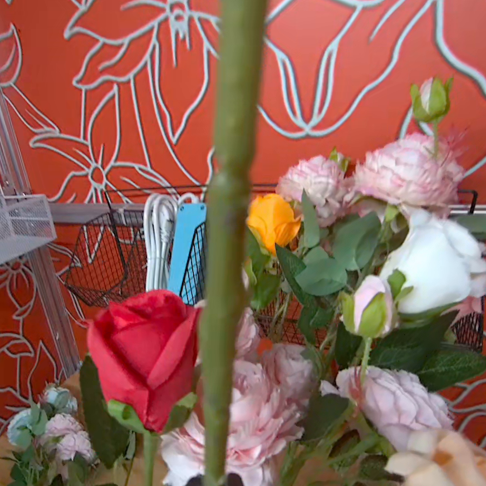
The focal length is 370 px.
**To grasp the red rose, what opening width is needed, in cm?**
4.7 centimeters

**Looking at this photo, what's the depth of the red rose, in cm?**
14.8 centimeters

